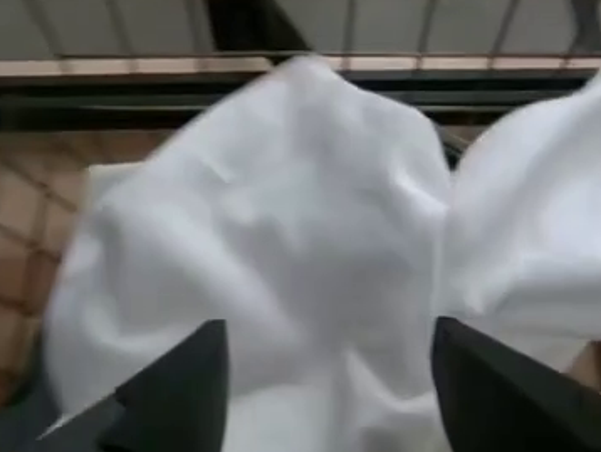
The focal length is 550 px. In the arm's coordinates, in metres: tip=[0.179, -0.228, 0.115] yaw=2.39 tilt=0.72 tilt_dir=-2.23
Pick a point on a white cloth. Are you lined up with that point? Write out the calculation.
White cloth: pixel (361, 262)
Where the gripper would land if lowered straight down: (336, 369)
Gap right in the picture ≈ 0.007 m
Gap up in the picture ≈ 0.025 m
Picture right, in the arm's axes = (cos(yaw), sin(yaw)) = (cos(2.39), sin(2.39)) = (-0.731, 0.683)
Picture up, in the arm's axes = (-sin(yaw), cos(yaw)) = (-0.683, -0.731)
Move = gap right × picture right + gap up × picture up = 0.007 × (-0.731, 0.683) + 0.025 × (-0.683, -0.731) = (-0.022, -0.013) m
Target = tip + move = (0.179, -0.228) + (-0.022, -0.013) = (0.157, -0.241) m
Length of the move = √((-0.022)² + (-0.013)²) = 0.026 m
Lined up (within 0.02 m)? 0.026 ≥ 0.02, so no
